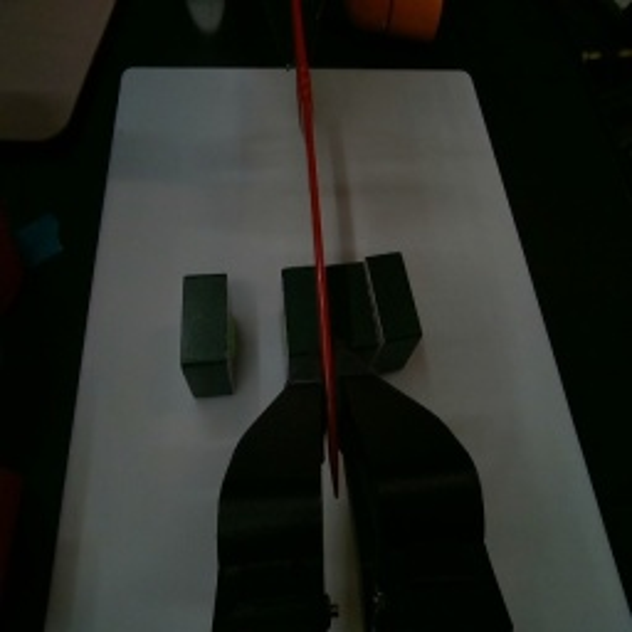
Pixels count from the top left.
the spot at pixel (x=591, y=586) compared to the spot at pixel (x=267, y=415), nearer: The spot at pixel (x=267, y=415).
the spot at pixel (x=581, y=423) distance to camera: 21 centimetres.
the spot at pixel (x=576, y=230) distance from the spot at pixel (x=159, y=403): 28 centimetres.
